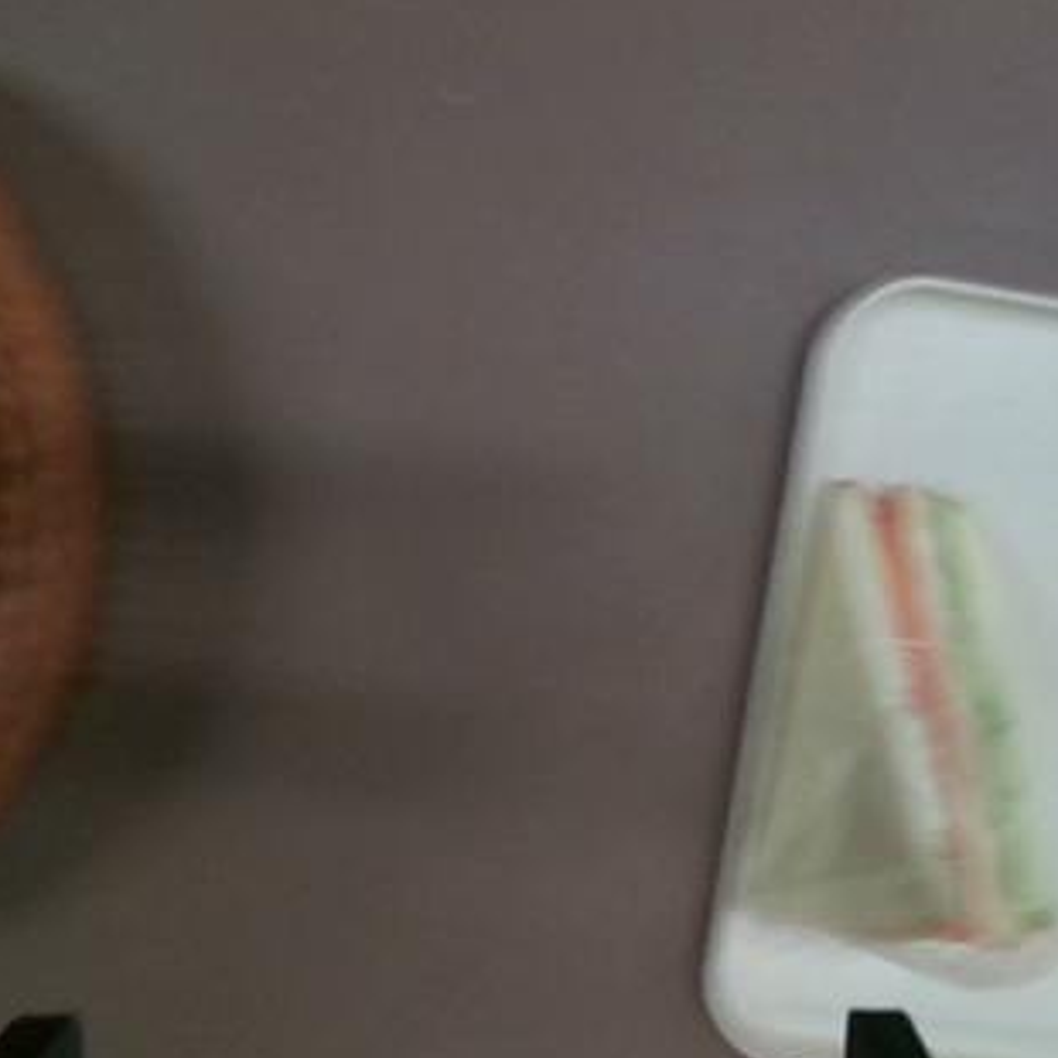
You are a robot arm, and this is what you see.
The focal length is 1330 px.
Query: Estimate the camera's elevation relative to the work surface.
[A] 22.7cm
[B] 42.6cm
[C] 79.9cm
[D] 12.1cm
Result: B
